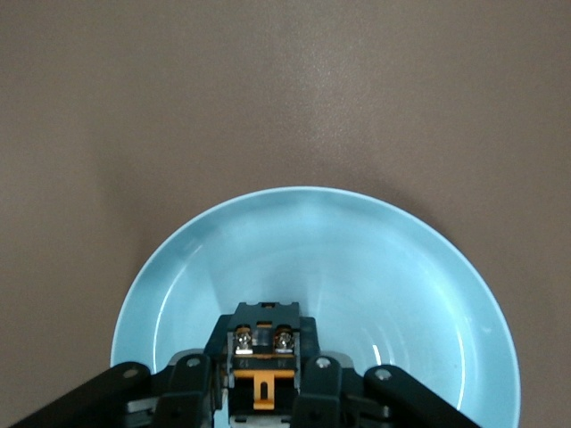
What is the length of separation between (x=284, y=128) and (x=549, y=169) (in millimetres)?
124

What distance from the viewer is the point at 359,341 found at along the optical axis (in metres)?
0.17

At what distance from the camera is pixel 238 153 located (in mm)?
171

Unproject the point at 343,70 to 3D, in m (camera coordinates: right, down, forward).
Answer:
(0.026, -0.070, 0.163)

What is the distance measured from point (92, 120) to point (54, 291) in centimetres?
9.4

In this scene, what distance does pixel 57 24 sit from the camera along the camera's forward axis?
0.571 ft

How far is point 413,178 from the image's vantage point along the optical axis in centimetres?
16.4

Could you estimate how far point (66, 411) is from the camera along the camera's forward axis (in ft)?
0.30

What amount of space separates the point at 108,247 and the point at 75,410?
4.07 inches

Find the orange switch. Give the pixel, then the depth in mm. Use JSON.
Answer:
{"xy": [261, 353], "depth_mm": 138}

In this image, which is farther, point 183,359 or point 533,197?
point 533,197

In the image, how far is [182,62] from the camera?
170mm

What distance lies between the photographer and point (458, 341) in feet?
0.53

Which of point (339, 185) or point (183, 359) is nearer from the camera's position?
point (183, 359)

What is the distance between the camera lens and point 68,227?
18.3 centimetres

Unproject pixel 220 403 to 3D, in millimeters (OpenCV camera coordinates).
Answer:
(-25, 69, 128)

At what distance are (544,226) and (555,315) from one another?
43 mm
